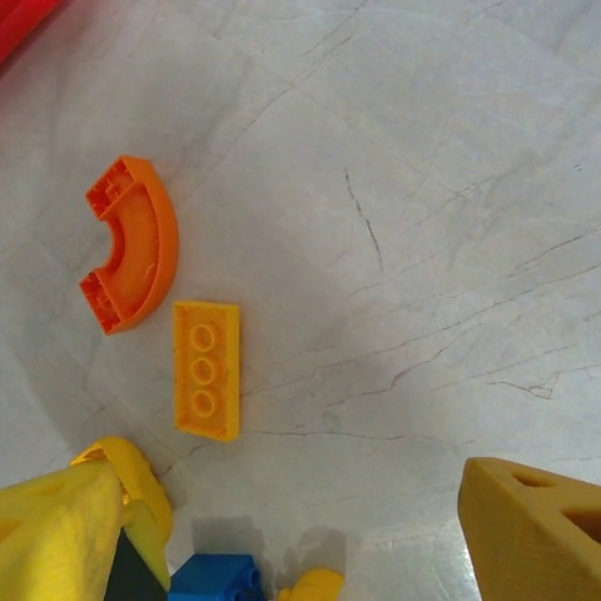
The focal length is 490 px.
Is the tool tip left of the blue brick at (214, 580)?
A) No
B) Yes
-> A)
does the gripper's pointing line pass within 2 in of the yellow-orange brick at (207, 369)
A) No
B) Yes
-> A)
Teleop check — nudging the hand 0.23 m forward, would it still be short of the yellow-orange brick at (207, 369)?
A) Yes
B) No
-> B)
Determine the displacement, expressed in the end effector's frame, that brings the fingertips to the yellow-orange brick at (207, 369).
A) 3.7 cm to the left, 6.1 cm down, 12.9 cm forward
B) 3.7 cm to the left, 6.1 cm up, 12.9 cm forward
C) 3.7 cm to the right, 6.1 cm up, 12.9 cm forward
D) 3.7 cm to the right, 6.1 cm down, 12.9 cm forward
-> A)
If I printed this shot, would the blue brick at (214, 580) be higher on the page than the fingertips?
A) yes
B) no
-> B)
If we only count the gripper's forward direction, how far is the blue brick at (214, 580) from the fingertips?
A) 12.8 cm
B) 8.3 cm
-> B)
